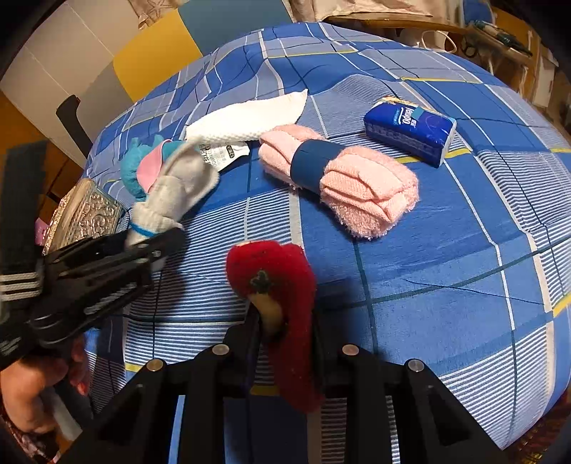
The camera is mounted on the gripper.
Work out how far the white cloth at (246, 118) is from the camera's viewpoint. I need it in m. About 0.214 m
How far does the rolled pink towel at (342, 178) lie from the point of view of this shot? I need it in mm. About 118 mm
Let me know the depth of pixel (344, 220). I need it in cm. About 12.6 cm
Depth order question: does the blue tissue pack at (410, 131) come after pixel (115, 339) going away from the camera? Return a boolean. False
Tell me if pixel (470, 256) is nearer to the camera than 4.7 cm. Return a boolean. False
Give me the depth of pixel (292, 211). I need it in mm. About 162 mm
